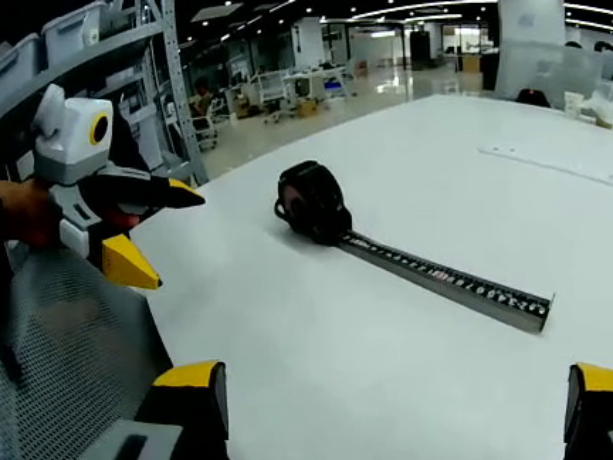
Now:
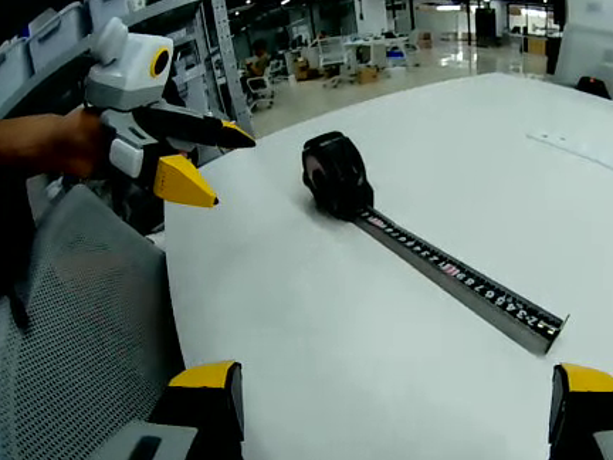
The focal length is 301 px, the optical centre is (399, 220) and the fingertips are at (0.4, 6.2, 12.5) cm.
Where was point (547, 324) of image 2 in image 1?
[537, 305]
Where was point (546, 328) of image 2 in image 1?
[537, 309]
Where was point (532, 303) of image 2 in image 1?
[520, 290]
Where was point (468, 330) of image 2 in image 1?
[464, 324]
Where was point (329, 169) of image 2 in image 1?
[309, 197]
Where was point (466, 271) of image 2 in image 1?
[454, 274]
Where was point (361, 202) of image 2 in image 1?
[341, 226]
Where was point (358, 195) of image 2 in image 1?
[338, 220]
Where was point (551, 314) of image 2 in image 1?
[538, 297]
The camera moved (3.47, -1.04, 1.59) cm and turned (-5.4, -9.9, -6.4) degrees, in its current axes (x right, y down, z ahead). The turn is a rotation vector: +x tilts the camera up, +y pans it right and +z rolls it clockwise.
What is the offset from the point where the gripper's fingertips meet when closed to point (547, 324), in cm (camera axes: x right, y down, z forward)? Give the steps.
Match in image 1: (537, 305)
Lens distortion: too large to triangulate
Depth ≈ 18.6 cm
Right of the camera ≈ 10.5 cm
Down from the camera ≈ 7.4 cm
Offset = (right, down, depth) - fingertips = (10.5, 7.4, 18.6) - (0.4, 6.2, 12.5) = (10.1, 1.2, 6.1) cm
Between the fingers? no
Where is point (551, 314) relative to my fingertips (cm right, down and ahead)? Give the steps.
Match in image 1: (538, 297)
Lens distortion: too large to triangulate
Depth ≈ 19.1 cm
Right of the camera ≈ 11.0 cm
Down from the camera ≈ 6.8 cm
Offset = (right, down, depth) - fingertips = (11.0, 6.8, 19.1) - (0.4, 6.2, 12.5) = (10.6, 0.6, 6.6) cm
Between the fingers? no
